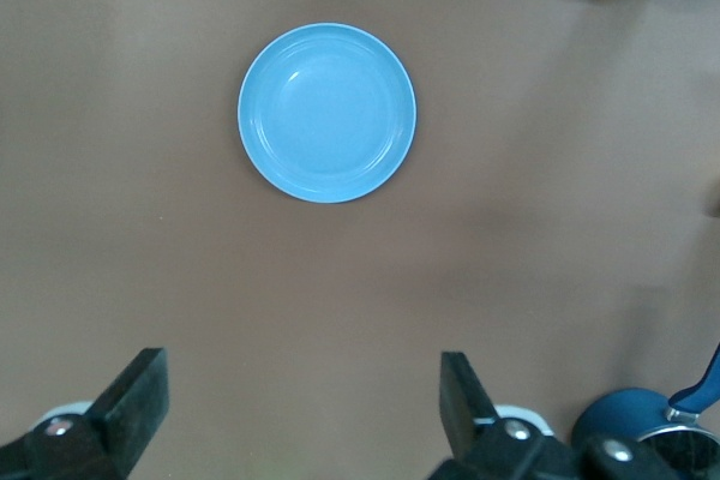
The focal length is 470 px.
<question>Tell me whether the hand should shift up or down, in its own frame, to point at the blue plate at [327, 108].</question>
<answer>Up</answer>
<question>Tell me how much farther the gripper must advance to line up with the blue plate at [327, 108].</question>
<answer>Roughly 38.6 centimeters</answer>
